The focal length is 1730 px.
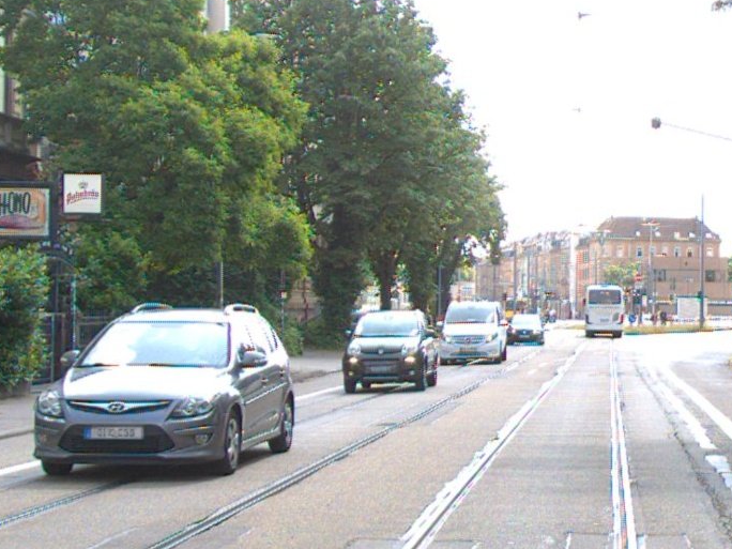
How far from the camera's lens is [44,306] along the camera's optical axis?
1279 inches

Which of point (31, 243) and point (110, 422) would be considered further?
point (31, 243)

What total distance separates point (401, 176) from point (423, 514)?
57.1 meters

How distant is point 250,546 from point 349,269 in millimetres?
60424

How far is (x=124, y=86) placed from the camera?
41988 millimetres

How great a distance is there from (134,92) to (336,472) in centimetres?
2688

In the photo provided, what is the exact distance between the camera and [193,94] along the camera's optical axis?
4203 centimetres

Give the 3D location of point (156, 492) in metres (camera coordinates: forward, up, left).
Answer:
(15.08, -1.76, 1.75)

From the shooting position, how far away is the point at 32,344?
3312cm

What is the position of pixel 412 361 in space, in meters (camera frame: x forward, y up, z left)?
(35.19, -1.66, -0.94)

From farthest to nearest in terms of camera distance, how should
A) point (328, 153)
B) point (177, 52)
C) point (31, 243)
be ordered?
point (328, 153) > point (177, 52) > point (31, 243)

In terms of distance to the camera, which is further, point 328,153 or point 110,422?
point 328,153

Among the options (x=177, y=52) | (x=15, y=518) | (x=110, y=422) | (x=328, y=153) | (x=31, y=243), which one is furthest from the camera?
(x=328, y=153)

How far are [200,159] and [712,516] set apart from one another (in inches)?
1137

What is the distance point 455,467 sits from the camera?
17.4 m

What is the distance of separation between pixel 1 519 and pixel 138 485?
2515mm

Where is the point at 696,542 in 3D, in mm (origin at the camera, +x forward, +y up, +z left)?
(11466, -1723, -2213)

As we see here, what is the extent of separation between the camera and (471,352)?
5375 centimetres

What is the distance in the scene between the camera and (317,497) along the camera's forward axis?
14507mm

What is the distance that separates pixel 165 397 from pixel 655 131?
29.9m

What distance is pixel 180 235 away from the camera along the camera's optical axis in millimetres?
40856

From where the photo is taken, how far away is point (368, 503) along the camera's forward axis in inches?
546
